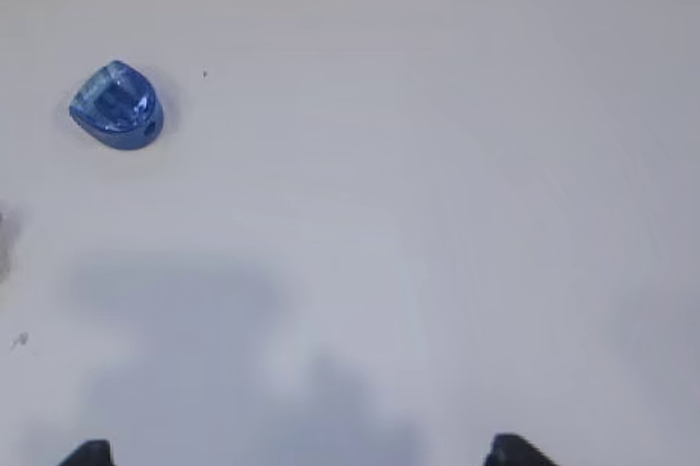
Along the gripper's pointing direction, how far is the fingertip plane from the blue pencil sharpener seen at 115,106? ~10.3 in
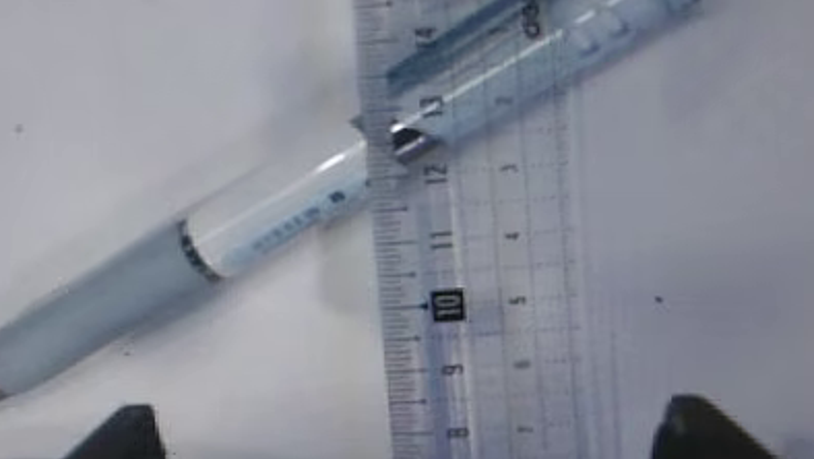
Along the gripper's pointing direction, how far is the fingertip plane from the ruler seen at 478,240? ~1.8 in
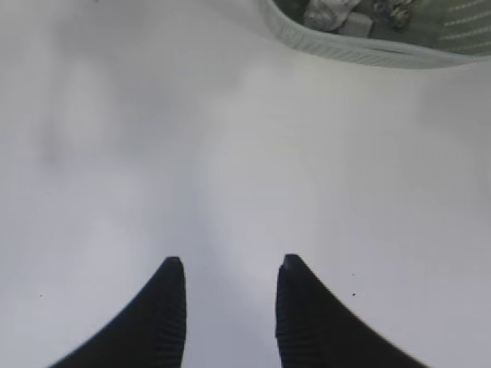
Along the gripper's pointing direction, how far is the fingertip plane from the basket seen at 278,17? ~4.9 in
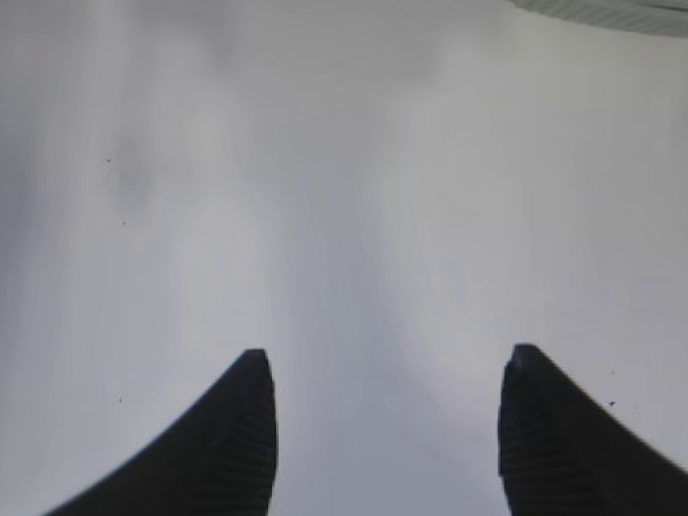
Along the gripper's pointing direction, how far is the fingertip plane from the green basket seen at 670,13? ~4.8 in
